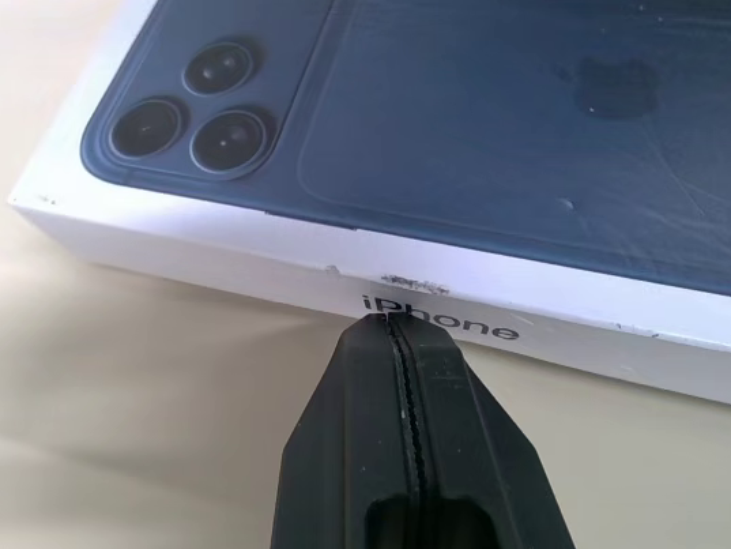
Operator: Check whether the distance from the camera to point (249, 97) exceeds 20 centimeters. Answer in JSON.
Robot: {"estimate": false}
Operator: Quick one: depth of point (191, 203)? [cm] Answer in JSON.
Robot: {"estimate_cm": 10}
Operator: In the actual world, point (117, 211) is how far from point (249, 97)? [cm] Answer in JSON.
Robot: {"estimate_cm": 3}
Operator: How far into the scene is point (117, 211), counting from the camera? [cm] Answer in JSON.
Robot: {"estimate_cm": 10}
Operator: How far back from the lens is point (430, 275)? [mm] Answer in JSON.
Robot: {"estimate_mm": 88}
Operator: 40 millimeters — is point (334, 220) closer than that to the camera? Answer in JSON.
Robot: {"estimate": false}
